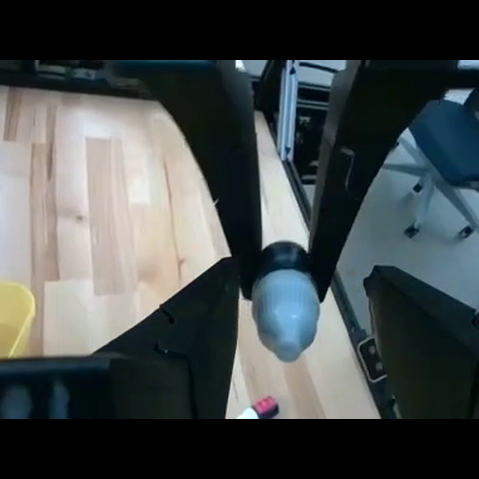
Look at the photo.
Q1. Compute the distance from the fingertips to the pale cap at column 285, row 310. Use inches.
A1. about 0.6 inches

